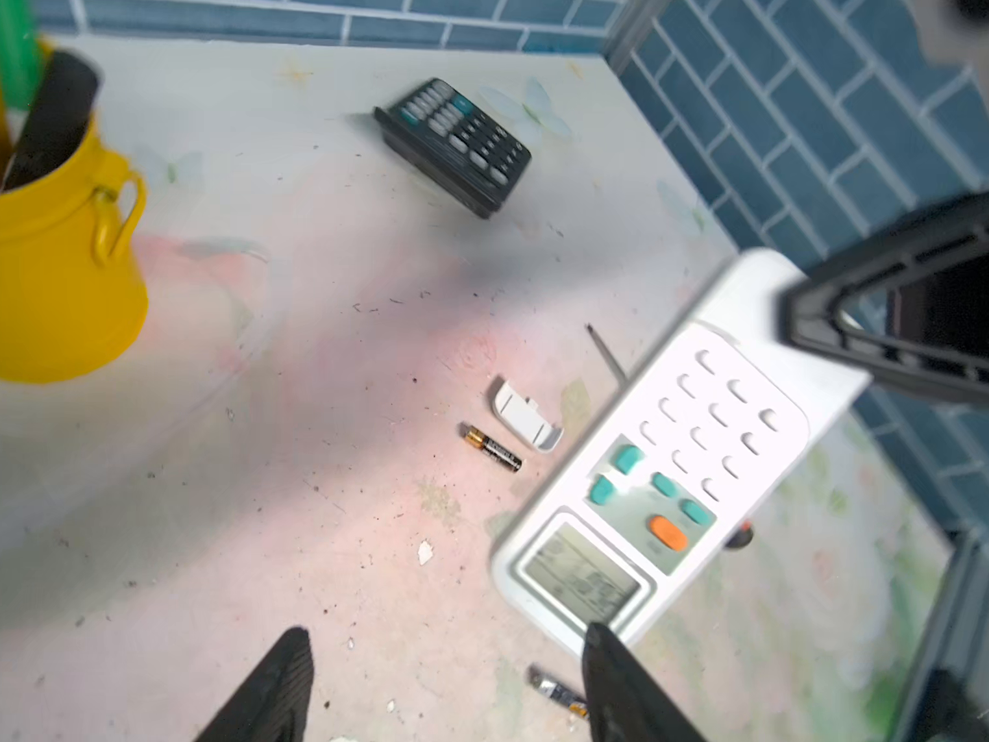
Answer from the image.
Q1. Turn the image a quarter turn counterclockwise. Which of the teal key @ (603, 489) or the black calculator would then be further left? Format: JSON
A1. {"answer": "the black calculator"}

Q2. If you trim the photo inward from its right edge, which gets cut off first, the black calculator or the white remote control? Format: JSON
A2. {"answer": "the white remote control"}

Q3. Was the camera aimed too far left to have the white remote control centred? Format: JSON
A3. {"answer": "yes"}

Q4. Reading this photo right to left, which comes first, the teal key @ (603, 489) or the black calculator? Format: JSON
A4. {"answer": "the teal key"}

